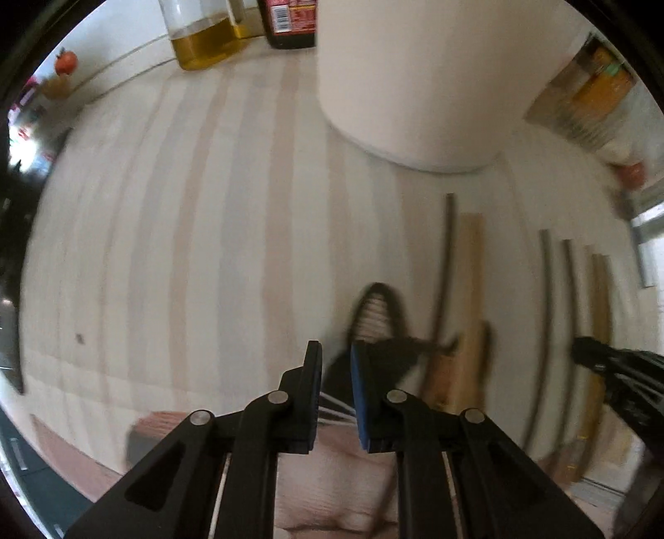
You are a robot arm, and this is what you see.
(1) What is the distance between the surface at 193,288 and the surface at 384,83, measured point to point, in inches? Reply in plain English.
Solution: About 6.4 inches apart.
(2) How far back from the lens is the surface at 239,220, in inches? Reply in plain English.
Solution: The surface at 239,220 sits about 5.6 inches away.
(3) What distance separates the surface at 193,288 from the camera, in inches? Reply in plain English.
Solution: Roughly 5.3 inches.
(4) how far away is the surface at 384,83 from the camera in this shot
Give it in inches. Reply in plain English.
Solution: The depth is 4.3 inches.
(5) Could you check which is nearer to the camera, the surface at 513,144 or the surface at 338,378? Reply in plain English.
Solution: The surface at 338,378 is in front.
